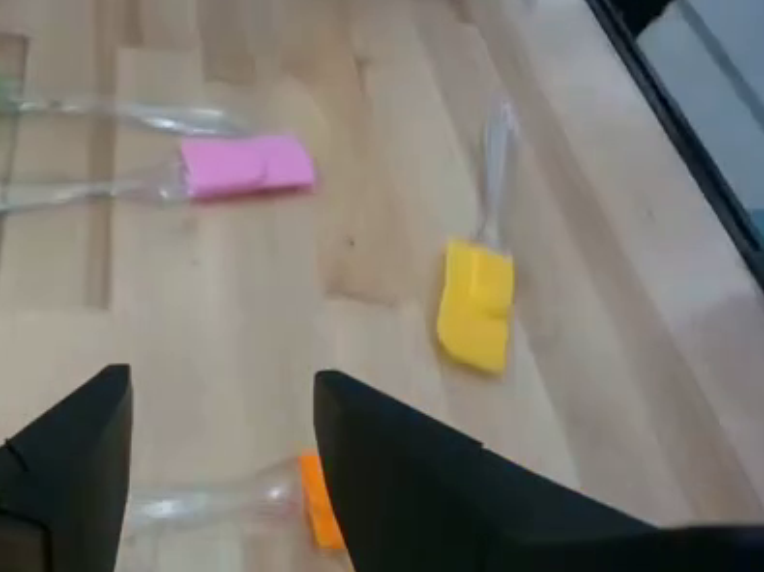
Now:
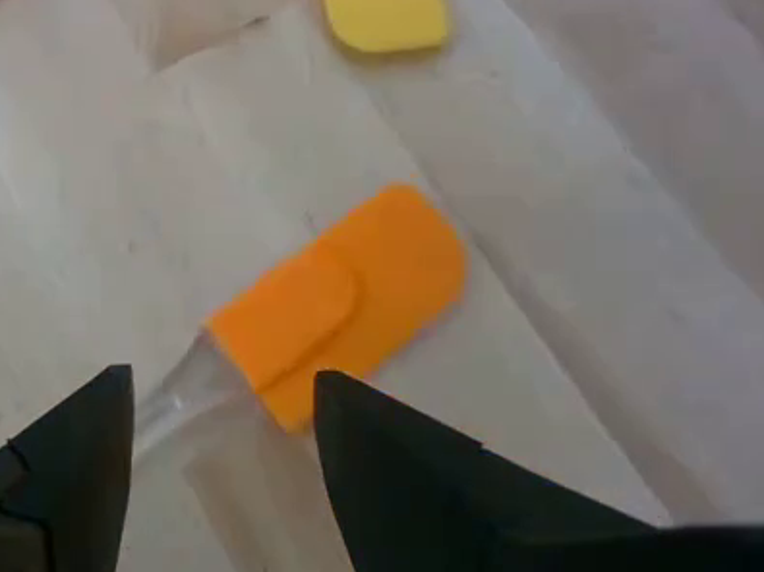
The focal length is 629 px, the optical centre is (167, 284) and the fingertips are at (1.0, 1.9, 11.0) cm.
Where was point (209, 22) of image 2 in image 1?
[365, 287]
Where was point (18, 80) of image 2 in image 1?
[240, 254]
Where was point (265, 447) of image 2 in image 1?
[300, 554]
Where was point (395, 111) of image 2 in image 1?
[454, 401]
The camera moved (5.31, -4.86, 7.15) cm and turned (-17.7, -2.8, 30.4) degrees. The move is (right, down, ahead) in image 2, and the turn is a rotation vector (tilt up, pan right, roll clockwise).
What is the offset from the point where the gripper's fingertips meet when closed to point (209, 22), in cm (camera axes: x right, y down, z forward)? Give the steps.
In image 1: (365, 287)
Lens distortion: small
Without the rotation = (365, 287) rotated by (17.7, 2.8, -30.4) degrees = (332, -27)
Disparity in x = 332 − 209 = 123 px
Pixels from centre = 332 − 167 = 165 px
Depth = (focal length × move right − pixels from centre × move ahead) ÷ disparity = (629 × 5.31 − 165 × 7.15) ÷ 123 = (3339.99 − 1179.75) ÷ 123 = 2160.24 ÷ 123 = 17.6 cm
Right of the camera = (x − centre x) × depth ÷ focal length = (209 − 167) × 17.6 ÷ 629 = 1.2 cm
Down from the camera = (y − centre y) × depth ÷ focal length = (22 − 284) × 17.6 ÷ 629 = -7.3 cm
From the fingertips = (right, down, depth) − fingertips = (1.2, -7.3, 17.6) − (1.0, 1.9, 11.0) = (0.2, -9.2, 6.6) cm
Would the fingertips close on that exact spot? no
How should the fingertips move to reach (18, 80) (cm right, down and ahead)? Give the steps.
In image 1: (240, 254)
Lens distortion: small
Without the rotation = (240, 254) rotated by (17.7, 2.8, -30.4) degrees = (196, 13)
Disparity in x = 196 − 18 = 178 px
Pixels from centre = 196 − 167 = 29 px
Depth = (focal length × move right − pixels from centre × move ahead) ÷ disparity = (629 × 5.31 − 29 × 7.15) ÷ 178 = (3339.99 − 207.35) ÷ 178 = 3132.64 ÷ 178 = 17.6 cm
Right of the camera = (x − centre x) × depth ÷ focal length = (18 − 167) × 17.6 ÷ 629 = -4.2 cm
Down from the camera = (y − centre y) × depth ÷ focal length = (80 − 284) × 17.6 ÷ 629 = -5.7 cm
From the fingertips = (right, down, depth) − fingertips = (-4.2, -5.7, 17.6) − (1.0, 1.9, 11.0) = (-5.2, -7.6, 6.6) cm
Would the fingertips close on that exact spot? no
